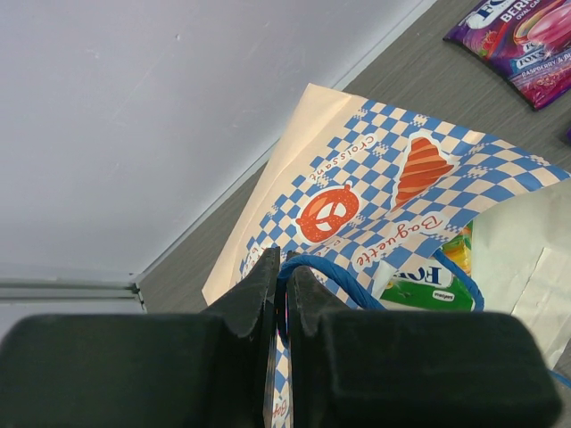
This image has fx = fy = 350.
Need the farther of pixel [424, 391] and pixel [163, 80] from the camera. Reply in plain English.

Looks like pixel [163, 80].

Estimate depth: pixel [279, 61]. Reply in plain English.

18.8 inches or so.

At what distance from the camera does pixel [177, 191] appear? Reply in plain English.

Roughly 23.0 inches.

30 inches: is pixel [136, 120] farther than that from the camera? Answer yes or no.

No.

